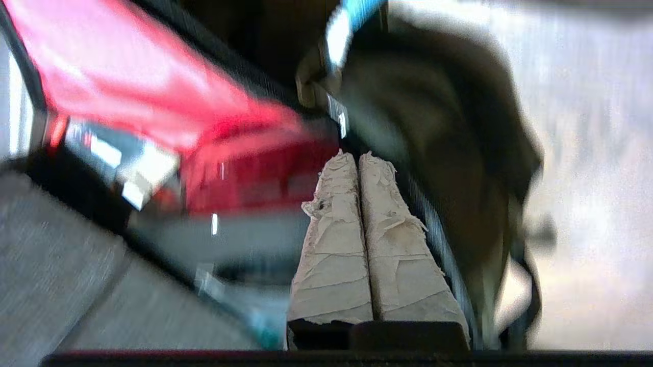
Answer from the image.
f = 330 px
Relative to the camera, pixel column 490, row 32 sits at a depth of 216mm.
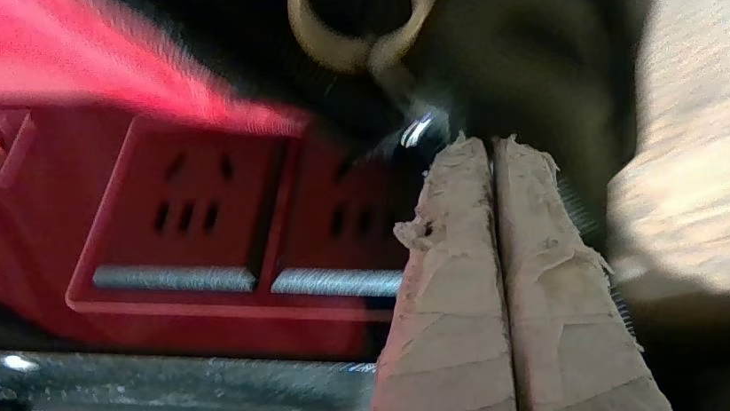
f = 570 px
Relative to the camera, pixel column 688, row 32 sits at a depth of 214mm.
